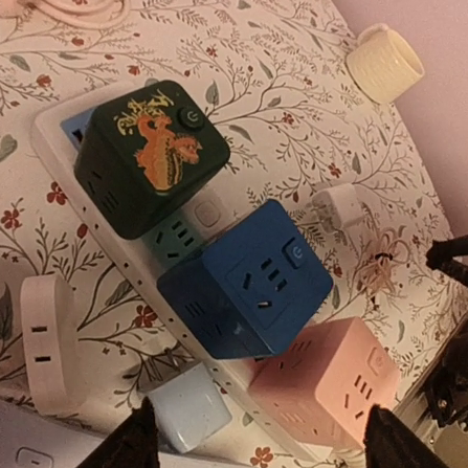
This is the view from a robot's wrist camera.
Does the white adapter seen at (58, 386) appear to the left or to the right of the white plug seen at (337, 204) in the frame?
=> left
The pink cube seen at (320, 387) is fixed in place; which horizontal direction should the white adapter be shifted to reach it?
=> right
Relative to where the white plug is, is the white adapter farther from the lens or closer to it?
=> closer
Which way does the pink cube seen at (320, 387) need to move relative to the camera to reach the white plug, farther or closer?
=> farther
